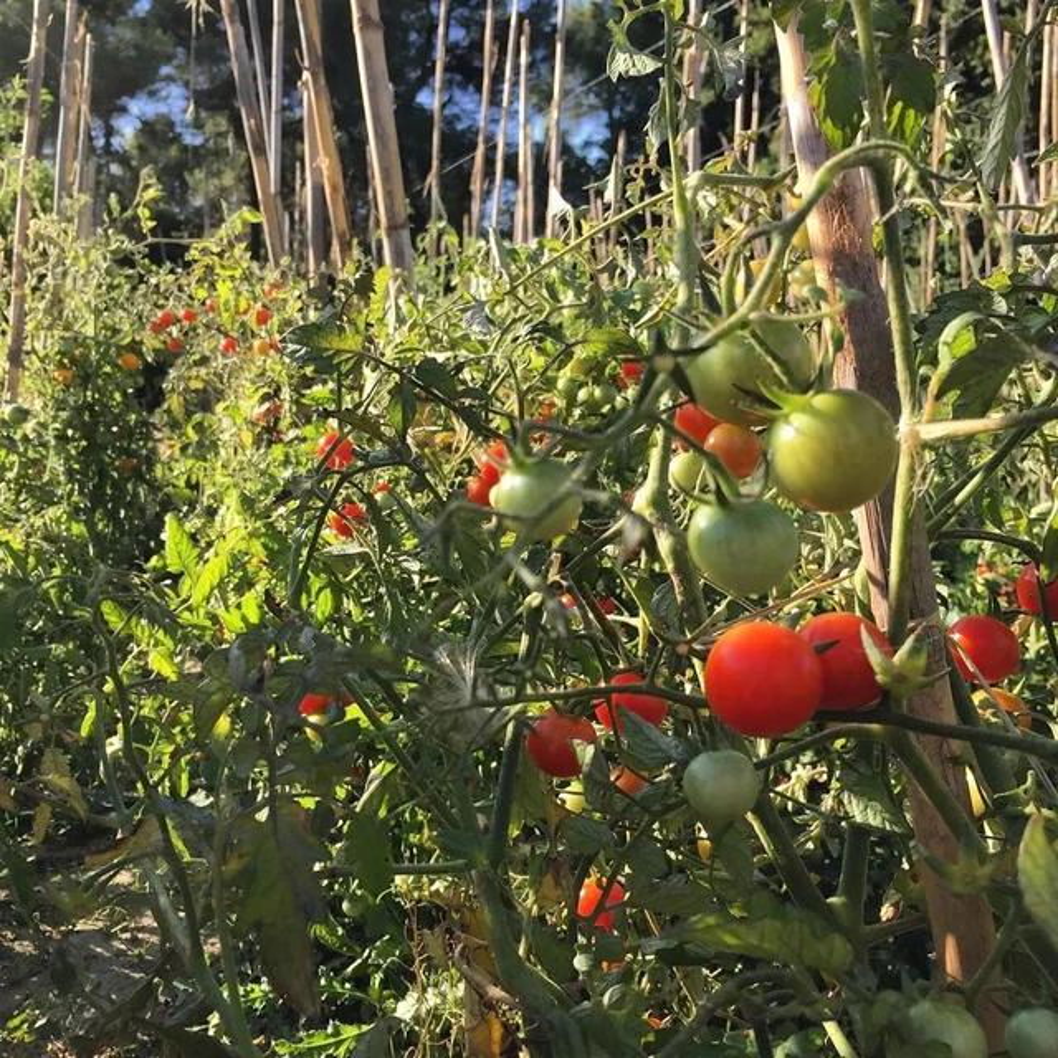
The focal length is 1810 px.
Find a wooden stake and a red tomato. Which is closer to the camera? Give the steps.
Wooden stake: at (875, 516), depth ~ 67.9 cm
Red tomato: at (762, 680), depth ~ 58.1 cm
Compare the depths: 58.1 < 67.9
Answer: red tomato
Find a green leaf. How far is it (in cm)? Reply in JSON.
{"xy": [1005, 118], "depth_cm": 69.4}
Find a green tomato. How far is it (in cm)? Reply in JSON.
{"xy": [834, 450], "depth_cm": 53.2}
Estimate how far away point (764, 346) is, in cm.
55.0
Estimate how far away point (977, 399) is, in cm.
64.3
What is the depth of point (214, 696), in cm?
67.0
